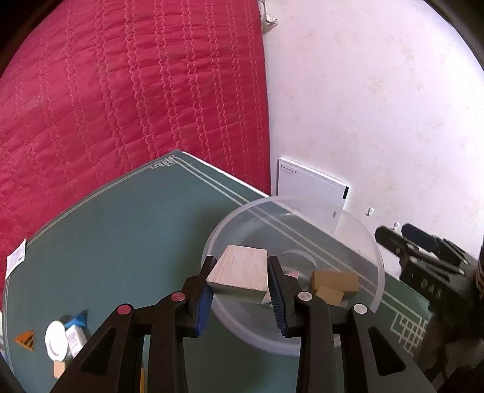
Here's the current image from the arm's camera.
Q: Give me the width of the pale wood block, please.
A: Approx. 2.9 cm.
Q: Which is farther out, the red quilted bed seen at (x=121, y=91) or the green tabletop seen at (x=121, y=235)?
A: The red quilted bed.
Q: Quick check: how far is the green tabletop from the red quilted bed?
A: Approx. 44.0 cm.
